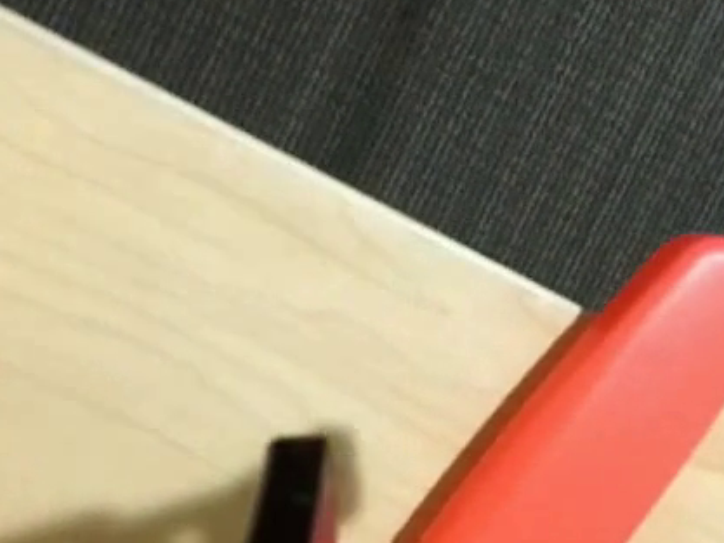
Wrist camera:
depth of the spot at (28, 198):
281 mm
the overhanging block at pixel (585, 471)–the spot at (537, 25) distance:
868 mm
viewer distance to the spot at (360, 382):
300 mm
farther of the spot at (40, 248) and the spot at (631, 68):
The spot at (631, 68)
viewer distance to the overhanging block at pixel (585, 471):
295 mm
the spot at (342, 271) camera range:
297 mm
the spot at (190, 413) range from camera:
293 mm
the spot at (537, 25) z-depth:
1117 mm
